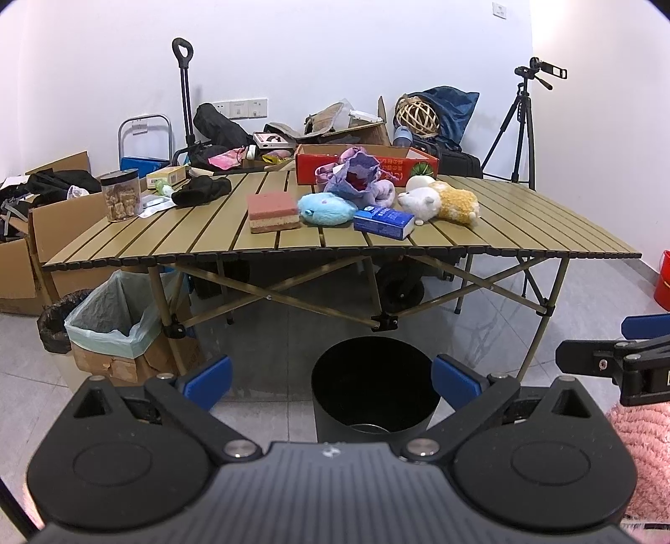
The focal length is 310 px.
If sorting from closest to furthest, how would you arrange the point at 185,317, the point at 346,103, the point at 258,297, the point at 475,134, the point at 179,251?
1. the point at 179,251
2. the point at 258,297
3. the point at 185,317
4. the point at 346,103
5. the point at 475,134

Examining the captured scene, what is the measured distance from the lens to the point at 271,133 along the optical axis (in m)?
1.055

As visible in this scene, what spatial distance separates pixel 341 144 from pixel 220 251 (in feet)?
2.041

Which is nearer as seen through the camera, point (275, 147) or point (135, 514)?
point (135, 514)

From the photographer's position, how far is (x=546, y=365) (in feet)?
2.786

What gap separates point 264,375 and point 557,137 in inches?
82.03

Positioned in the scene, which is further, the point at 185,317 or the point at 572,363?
the point at 185,317

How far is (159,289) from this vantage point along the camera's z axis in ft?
1.605

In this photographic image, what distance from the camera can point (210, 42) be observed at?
3.433ft

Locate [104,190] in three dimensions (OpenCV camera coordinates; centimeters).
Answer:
(-46.0, -18.2, 48.6)

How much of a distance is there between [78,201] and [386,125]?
1.313 metres

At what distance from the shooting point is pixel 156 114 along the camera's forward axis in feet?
3.833

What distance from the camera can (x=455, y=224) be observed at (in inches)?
19.43

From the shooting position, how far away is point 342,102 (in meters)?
1.093

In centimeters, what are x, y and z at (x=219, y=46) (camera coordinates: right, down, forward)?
(-52.3, -107.5, 106.8)

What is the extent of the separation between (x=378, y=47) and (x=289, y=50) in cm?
41.0

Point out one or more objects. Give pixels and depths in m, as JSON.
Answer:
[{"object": "light blue plush toy", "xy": [326, 208], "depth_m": 0.443}, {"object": "yellow fluffy plush toy", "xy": [456, 204], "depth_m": 0.472}, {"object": "red cardboard box", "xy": [406, 168], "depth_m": 0.683}, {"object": "blue-and-white carton", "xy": [383, 221], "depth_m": 0.420}, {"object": "slatted olive folding desk", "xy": [523, 226], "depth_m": 0.513}, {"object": "white plush toy", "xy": [421, 202], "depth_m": 0.460}]

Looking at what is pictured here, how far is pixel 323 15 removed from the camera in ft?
3.434
